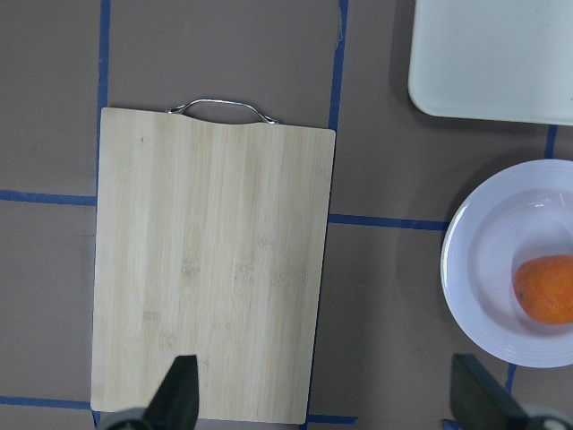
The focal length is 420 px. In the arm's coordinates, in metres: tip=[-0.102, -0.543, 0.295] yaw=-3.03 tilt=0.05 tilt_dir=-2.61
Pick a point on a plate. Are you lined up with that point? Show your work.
Plate: pixel (516, 219)
Going straight down, the gripper lands at: (290, 245)
Offset right in the image ≈ 0.241 m
Offset up in the image ≈ 0.024 m
Image right, in the arm's axes = (cos(yaw), sin(yaw)) = (cos(-3.03), sin(-3.03)) = (-0.994, -0.111)
Image up, in the arm's axes = (-sin(yaw), cos(yaw)) = (0.111, -0.994)
Move = offset right × image right + offset up × image up = 0.241 × (-0.994, -0.111) + 0.024 × (0.111, -0.994) = (-0.237, -0.051) m
Goal = tip + move = (-0.102, -0.543) + (-0.237, -0.051) = (-0.339, -0.594) m
Length of the move = √((-0.237)² + (-0.051)²) = 0.242 m
Lined up (within 0.02 m)? 0.242 ≥ 0.02, so no
